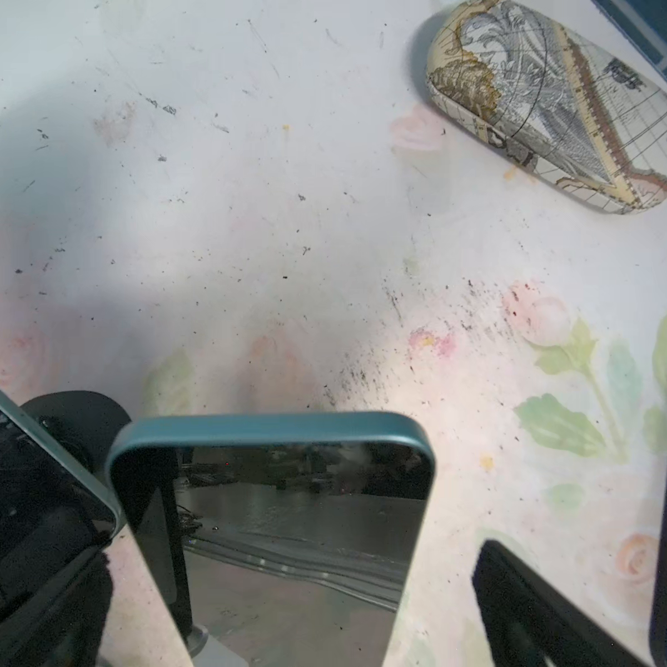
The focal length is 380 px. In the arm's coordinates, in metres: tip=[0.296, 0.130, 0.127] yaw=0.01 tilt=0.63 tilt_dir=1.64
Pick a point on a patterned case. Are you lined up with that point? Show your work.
Patterned case: pixel (532, 86)
Spot straight below the gripper: (284, 557)
Error right in the image ≈ 0.135 m
Error up in the image ≈ 0.204 m
Image right, in the arm's axes = (cos(yaw), sin(yaw)) = (cos(0.01), sin(0.01)) = (1.000, 0.010)
Image up, in the arm's axes = (-sin(yaw), cos(yaw)) = (-0.010, 1.000)
Move = error right * image right + error up * image up = 0.135 * (1.000, 0.010) + 0.204 * (-0.010, 1.000) = (0.133, 0.205) m
New position = tip + move = (0.296, 0.130) + (0.133, 0.205) = (0.429, 0.335) m
Length of the move = sqrt(0.133^2 + 0.205^2) = 0.244 m
Lined up (within 0.02 m)? 0.244 >= 0.02, so no
